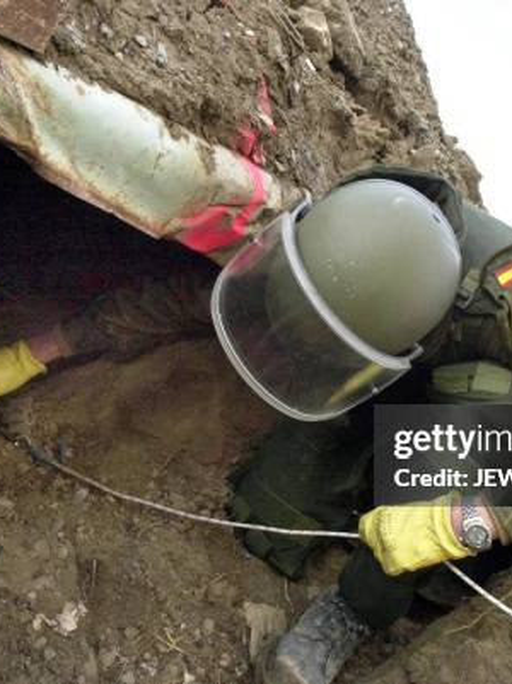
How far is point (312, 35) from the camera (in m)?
3.648
